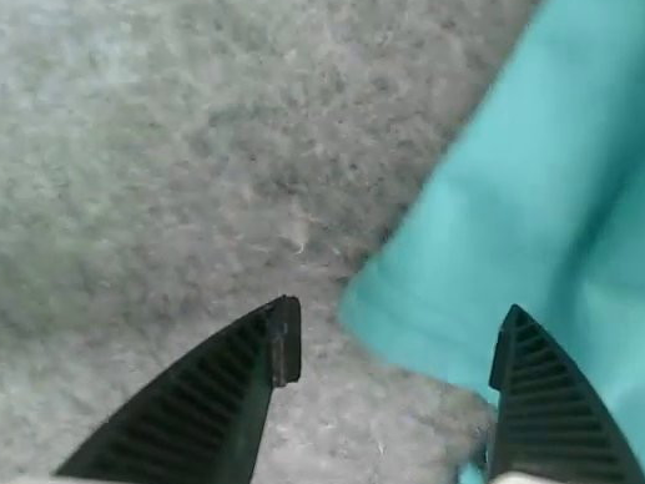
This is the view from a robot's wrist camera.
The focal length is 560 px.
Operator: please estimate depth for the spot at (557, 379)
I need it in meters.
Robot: That's 0.100 m.
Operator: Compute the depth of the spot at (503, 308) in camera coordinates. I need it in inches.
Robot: Close to 6.3 in.
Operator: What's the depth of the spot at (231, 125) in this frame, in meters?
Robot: Depth: 0.139 m.
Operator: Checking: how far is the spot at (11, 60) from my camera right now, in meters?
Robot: Close to 0.133 m.
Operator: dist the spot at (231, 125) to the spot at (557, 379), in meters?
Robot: Close to 0.092 m.
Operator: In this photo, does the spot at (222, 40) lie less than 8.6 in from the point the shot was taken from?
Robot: yes
